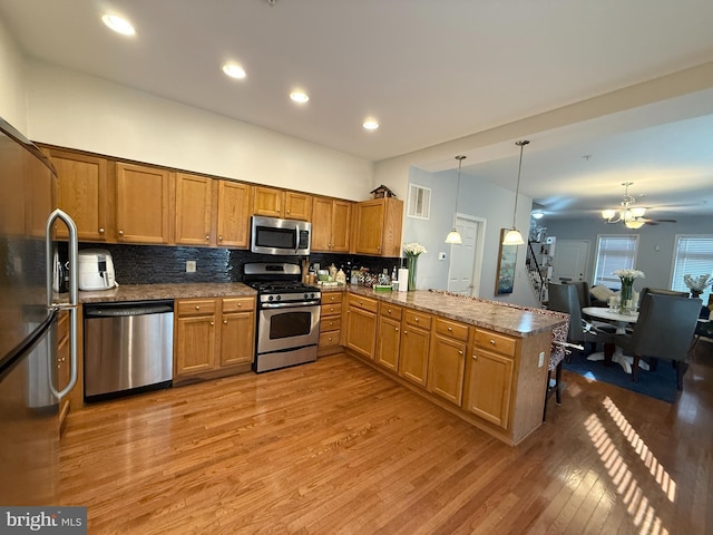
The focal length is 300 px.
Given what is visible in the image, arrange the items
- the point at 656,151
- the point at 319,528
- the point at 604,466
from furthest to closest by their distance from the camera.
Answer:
the point at 656,151 > the point at 604,466 > the point at 319,528

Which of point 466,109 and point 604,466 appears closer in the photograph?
point 604,466

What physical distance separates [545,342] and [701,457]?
1.40 meters

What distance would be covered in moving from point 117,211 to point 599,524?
4.24 metres

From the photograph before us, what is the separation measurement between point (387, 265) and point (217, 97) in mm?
2812

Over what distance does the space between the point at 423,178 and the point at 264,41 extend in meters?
2.76

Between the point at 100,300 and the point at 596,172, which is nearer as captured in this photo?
the point at 100,300

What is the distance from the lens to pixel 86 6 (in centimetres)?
178

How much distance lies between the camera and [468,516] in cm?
169

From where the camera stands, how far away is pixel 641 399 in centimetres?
323

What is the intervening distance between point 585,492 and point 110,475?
2.98 metres

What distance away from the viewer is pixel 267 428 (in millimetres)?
2344

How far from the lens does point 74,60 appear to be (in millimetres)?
2389

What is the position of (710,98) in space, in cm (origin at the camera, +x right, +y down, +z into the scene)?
(239, -114, 200)

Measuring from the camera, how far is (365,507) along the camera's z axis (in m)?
1.70

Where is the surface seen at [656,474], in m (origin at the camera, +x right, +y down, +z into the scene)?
(2.14, 1.47, 2.11)

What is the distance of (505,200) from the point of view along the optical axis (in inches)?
221

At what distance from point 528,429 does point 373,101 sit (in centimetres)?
315

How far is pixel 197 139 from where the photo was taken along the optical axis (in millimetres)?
3129

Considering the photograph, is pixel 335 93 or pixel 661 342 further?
pixel 661 342

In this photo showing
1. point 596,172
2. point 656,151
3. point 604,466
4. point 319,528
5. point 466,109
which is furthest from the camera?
point 596,172

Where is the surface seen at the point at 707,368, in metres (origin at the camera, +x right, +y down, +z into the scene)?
(5.32, 1.53, 4.47)

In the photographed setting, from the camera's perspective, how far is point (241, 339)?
3170 millimetres
